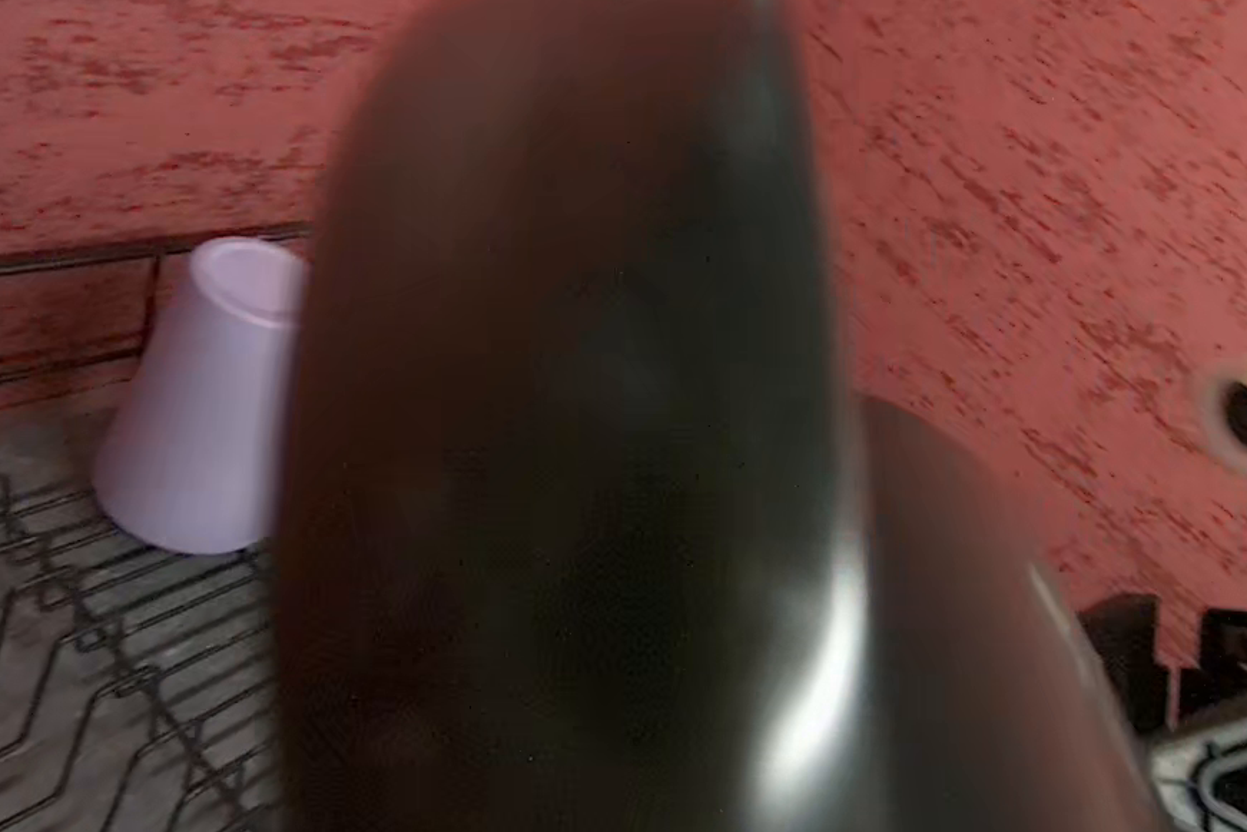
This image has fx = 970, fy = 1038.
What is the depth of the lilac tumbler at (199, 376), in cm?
45.9
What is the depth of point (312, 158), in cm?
57.4
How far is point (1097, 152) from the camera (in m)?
0.701
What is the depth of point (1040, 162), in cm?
71.9
